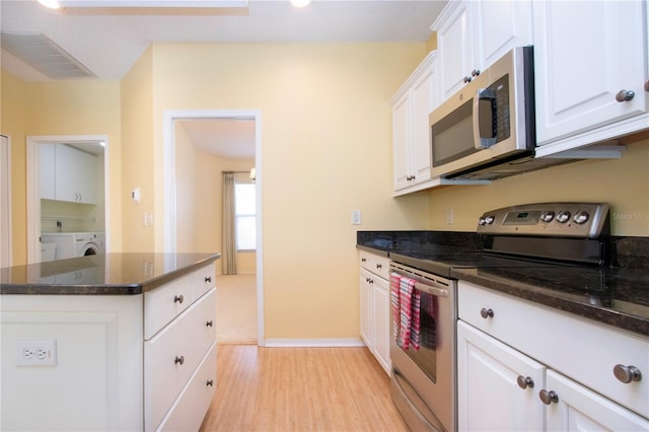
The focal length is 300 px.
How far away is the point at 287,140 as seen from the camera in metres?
2.75

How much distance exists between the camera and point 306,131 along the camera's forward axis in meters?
2.76

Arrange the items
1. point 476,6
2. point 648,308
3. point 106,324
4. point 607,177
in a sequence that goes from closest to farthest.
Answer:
1. point 648,308
2. point 106,324
3. point 607,177
4. point 476,6

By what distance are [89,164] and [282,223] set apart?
14.6 ft

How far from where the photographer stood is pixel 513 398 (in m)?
0.89

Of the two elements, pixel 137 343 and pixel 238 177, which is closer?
pixel 137 343

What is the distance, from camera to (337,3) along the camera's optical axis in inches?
89.7

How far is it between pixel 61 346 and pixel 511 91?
5.91 ft

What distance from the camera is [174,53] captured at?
2.72m

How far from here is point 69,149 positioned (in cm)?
460

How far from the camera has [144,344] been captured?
964 mm

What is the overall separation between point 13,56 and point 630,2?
435 centimetres

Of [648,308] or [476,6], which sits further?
[476,6]

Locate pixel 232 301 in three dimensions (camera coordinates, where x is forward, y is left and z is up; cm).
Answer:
(416, 126, -118)

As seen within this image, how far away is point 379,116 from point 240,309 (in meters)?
2.77

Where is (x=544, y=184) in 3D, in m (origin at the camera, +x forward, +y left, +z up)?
(1.49, -1.08, 0.16)

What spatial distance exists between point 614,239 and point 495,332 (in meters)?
0.63

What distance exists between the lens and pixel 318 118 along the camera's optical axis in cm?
277

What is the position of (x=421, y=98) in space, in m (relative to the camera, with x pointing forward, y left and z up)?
(2.12, -0.68, 0.82)

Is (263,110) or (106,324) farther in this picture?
(263,110)

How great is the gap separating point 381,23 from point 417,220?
1.71 metres

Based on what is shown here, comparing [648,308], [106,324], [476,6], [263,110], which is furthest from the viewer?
[263,110]

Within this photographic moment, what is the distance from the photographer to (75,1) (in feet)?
6.54
